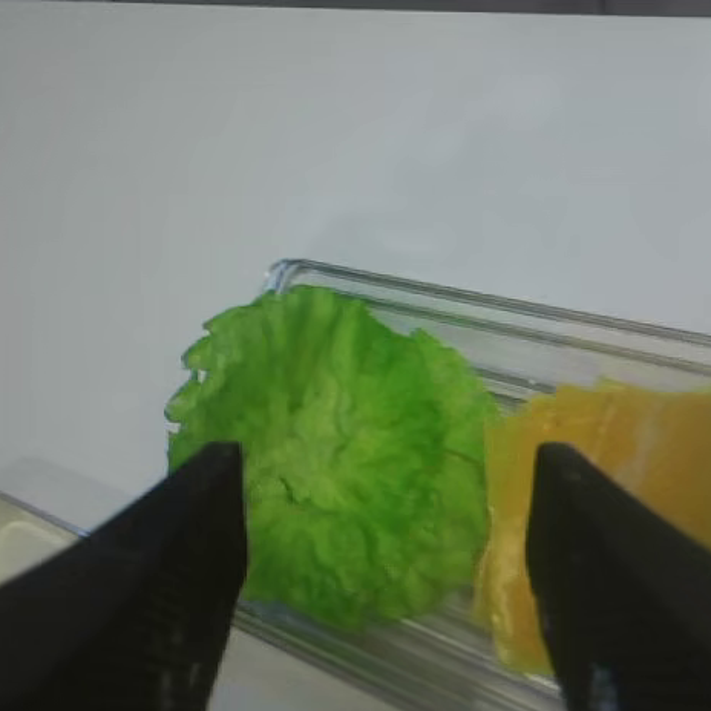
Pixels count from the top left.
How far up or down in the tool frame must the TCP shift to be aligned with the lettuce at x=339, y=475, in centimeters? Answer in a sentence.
In the gripper frame, the vertical correction needed to align with the lettuce at x=339, y=475 is 8.3 cm down.
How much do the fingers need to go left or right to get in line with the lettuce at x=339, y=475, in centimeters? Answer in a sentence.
For the fingers to line up with the lettuce at x=339, y=475, the hand should shift 1.8 cm left.
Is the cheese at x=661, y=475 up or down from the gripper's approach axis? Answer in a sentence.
To aim directly at the cheese at x=661, y=475, the end effector must shift, in its own frame, down.
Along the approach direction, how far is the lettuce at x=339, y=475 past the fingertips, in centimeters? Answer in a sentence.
In the gripper's forward direction, the gap from the tips to the lettuce at x=339, y=475 measures 14.2 cm.
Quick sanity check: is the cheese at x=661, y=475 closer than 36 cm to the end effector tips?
Yes.
